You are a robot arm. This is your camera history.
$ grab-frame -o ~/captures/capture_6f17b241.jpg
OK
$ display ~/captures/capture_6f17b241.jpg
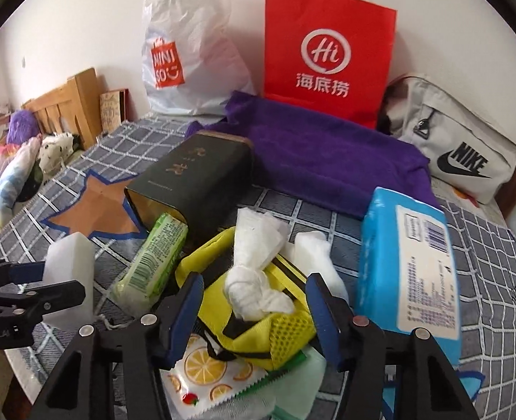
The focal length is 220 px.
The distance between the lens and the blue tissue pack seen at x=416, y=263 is 5.2 inches.
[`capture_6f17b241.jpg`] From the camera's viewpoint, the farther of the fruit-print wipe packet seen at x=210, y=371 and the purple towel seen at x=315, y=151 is the purple towel.
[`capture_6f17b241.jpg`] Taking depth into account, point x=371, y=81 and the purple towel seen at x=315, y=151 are 6.8 inches apart.
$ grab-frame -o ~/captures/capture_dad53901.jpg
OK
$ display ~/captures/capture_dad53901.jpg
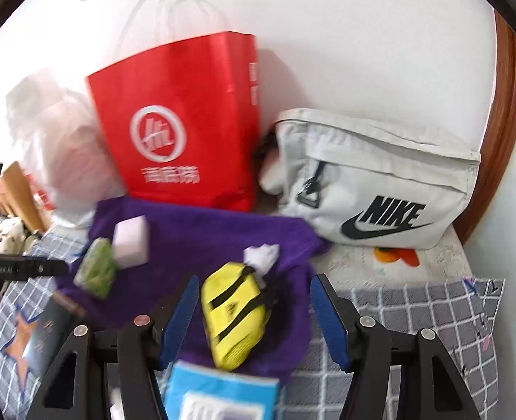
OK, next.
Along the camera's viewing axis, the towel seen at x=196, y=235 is 12.9 inches out.
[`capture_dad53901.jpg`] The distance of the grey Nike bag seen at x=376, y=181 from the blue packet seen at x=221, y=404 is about 11.0 inches.
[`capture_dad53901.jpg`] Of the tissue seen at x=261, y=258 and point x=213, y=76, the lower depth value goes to point x=213, y=76.
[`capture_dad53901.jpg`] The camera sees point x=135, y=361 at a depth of 1.9 inches.
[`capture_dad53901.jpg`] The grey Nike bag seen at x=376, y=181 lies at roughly 9.5 inches from the camera.
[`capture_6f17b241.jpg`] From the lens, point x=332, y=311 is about 3.0 inches away.
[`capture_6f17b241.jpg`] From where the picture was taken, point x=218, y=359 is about 4.6 inches away.
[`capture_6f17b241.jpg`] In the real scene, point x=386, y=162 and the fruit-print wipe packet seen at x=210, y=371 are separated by 14.5 inches, point to point.
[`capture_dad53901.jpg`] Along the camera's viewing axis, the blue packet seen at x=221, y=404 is 4.7 inches out.
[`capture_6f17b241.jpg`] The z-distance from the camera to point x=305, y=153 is 12.7 inches.
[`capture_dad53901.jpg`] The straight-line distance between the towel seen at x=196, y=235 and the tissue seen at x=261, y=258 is 4.4 inches.
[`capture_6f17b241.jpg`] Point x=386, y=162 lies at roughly 12.5 inches from the camera.
